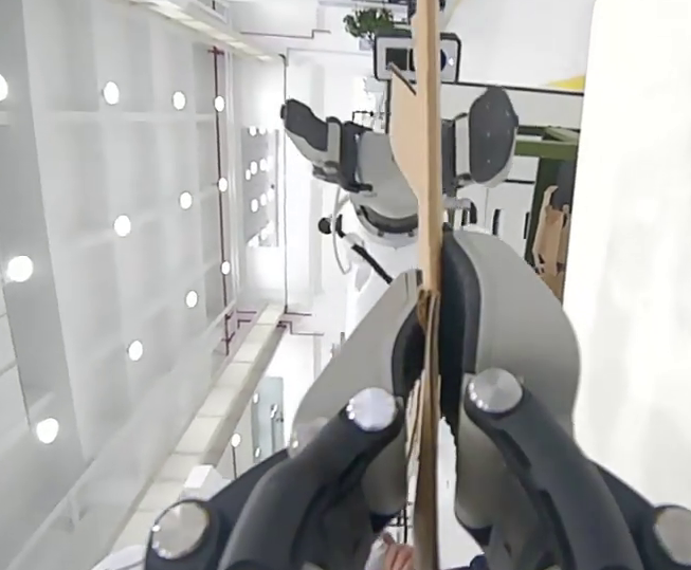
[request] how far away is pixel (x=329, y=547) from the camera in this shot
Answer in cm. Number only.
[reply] 8
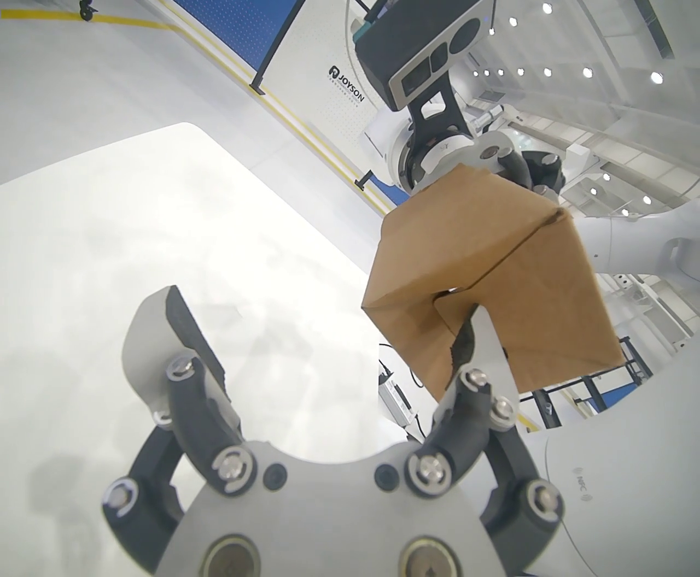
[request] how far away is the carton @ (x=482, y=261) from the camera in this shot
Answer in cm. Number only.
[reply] 9
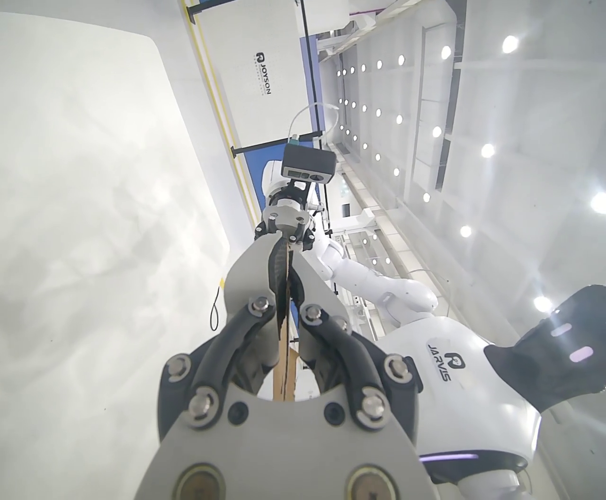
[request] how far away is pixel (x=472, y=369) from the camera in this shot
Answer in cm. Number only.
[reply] 38
